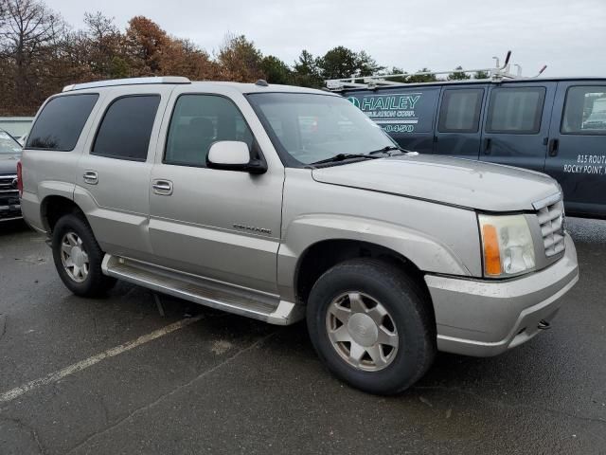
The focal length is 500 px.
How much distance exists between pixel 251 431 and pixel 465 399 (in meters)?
1.28

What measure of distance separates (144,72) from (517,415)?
4496cm

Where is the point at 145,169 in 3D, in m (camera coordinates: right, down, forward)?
(-1.21, -0.45, 3.79)

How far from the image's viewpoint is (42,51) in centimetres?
2927

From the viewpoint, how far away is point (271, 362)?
134 inches

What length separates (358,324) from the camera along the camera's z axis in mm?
2916

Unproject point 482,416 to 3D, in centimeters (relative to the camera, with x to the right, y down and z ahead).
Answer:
(100, 106, 277)

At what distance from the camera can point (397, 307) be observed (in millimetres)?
2699

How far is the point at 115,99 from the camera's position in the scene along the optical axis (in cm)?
426

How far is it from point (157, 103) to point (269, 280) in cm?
173

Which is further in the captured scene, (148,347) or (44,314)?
(44,314)

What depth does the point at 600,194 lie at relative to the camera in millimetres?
5824

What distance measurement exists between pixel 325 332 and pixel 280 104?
1.65 meters

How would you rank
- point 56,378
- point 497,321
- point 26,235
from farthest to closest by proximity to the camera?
point 26,235, point 56,378, point 497,321

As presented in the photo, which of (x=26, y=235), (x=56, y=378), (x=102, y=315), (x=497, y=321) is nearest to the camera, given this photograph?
(x=497, y=321)

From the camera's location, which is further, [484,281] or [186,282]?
[186,282]

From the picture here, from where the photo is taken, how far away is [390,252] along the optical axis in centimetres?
281

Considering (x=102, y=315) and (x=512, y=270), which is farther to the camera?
(x=102, y=315)

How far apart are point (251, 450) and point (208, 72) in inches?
1527

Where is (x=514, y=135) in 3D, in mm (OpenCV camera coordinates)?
(2711, -1182, 6348)

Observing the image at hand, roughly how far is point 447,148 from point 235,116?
14.0 feet

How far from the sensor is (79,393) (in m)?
3.05
